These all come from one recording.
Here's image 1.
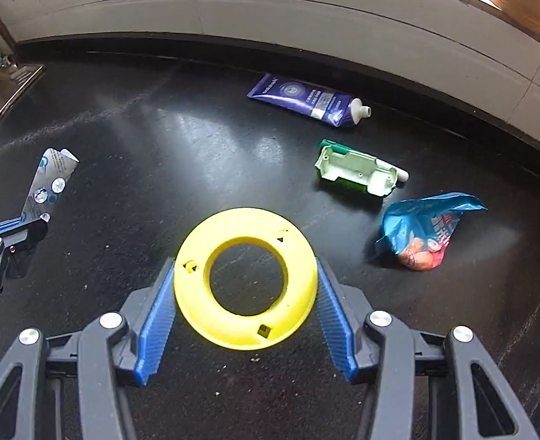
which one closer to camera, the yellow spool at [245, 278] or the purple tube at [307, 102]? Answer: yellow spool
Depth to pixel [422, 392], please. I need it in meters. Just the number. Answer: 0.196
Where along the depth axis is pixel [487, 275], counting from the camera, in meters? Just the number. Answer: 0.233
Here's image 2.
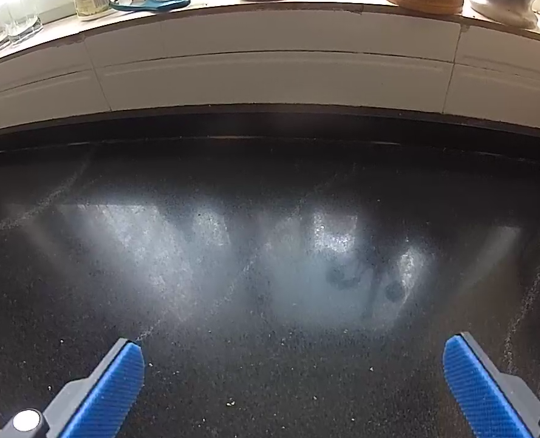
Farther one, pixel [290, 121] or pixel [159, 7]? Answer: pixel [290, 121]
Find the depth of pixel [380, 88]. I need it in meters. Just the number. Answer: 0.401
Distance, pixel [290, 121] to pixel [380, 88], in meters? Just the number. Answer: 0.114
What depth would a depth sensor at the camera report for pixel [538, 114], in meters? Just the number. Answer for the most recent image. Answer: 0.367
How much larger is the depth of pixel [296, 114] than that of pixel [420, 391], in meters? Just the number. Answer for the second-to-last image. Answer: 0.130
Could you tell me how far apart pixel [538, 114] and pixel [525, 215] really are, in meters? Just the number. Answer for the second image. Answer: 0.139
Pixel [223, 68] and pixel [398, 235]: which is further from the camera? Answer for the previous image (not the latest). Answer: pixel [223, 68]
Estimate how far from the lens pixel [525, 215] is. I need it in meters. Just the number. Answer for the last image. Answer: 0.349
